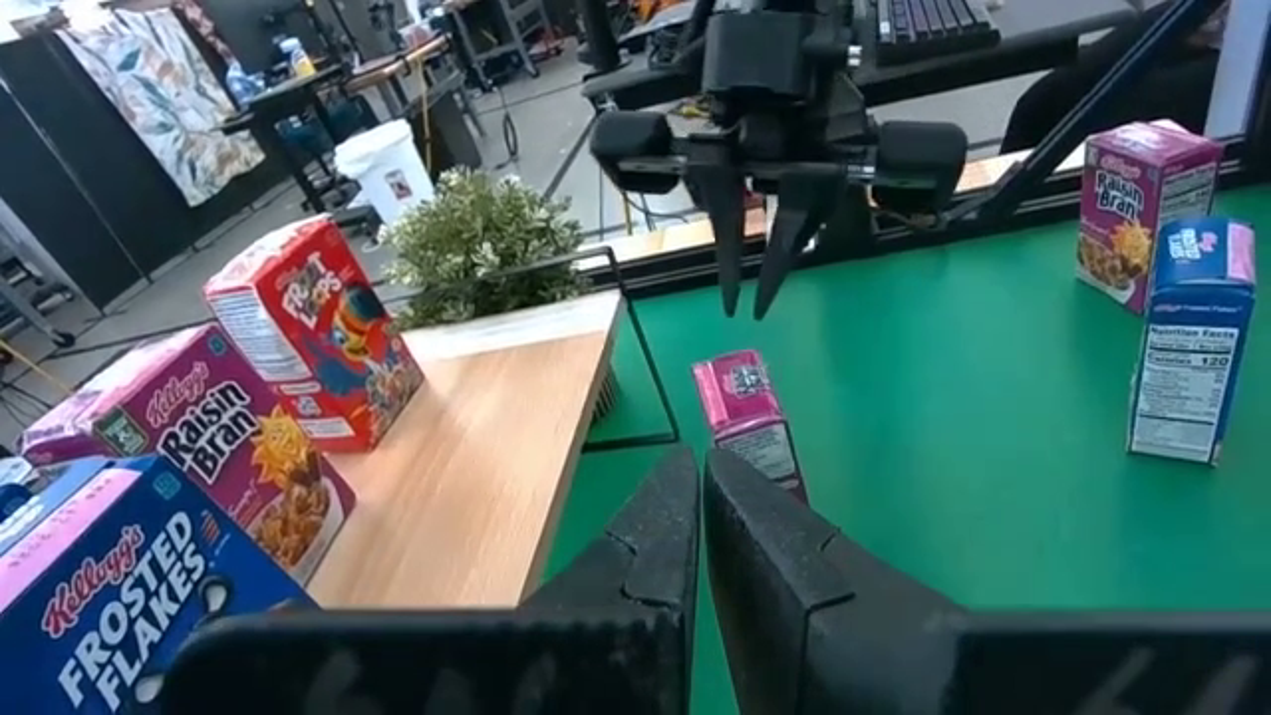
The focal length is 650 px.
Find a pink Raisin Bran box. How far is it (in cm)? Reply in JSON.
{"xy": [179, 404], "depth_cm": 26.4}
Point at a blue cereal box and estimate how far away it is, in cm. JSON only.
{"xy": [1202, 267], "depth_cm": 32.7}
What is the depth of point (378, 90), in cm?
379.8
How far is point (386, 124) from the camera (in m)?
3.795
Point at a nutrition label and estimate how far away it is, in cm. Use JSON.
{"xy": [1188, 350], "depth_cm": 33.7}
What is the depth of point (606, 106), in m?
1.083
